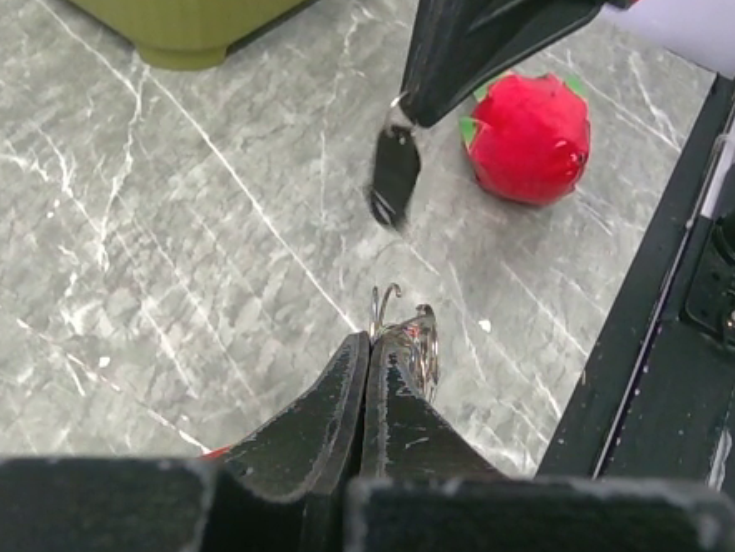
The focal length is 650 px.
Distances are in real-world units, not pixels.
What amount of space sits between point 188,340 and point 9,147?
8.19 inches

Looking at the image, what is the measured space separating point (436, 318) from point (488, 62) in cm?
23.6

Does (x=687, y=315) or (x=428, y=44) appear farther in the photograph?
(x=687, y=315)

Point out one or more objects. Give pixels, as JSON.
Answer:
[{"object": "keyring", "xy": [396, 180]}]

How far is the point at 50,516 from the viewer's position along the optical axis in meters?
0.03

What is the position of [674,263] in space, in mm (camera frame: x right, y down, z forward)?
(244, -10, 505)

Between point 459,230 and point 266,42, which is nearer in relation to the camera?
point 459,230

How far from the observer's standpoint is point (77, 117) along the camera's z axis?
1.647 ft

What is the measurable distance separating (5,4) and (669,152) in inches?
23.37

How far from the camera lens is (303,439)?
0.09 m

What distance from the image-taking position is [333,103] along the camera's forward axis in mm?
550

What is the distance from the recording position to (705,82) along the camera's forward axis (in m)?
0.65

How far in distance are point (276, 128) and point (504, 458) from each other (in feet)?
1.00

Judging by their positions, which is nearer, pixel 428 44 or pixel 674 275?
pixel 428 44

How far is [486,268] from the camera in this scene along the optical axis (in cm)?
47.4

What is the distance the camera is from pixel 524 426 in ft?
1.34

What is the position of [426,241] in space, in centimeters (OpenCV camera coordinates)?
(4.4, -2.5, 48.1)

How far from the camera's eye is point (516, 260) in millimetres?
482
